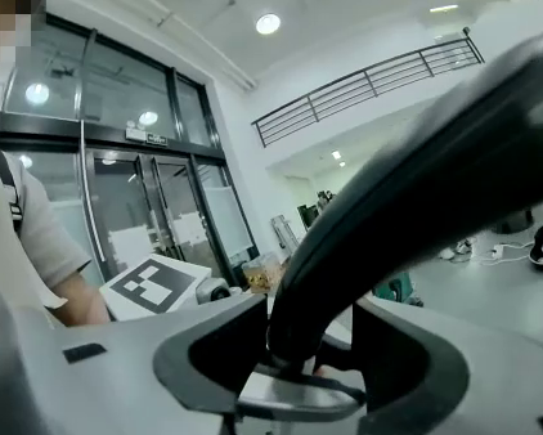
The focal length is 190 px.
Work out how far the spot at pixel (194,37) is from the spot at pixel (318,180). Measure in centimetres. About 708.1 centimetres, straight-line.
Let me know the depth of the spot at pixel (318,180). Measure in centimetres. The spot at pixel (318,180) sits about 861.9 centimetres away.
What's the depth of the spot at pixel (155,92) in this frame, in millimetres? Looks like 2934 millimetres.
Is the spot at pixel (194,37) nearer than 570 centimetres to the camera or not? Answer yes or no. yes
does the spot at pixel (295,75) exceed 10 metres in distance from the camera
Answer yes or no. no
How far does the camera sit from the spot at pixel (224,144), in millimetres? 4005 millimetres, roughly.
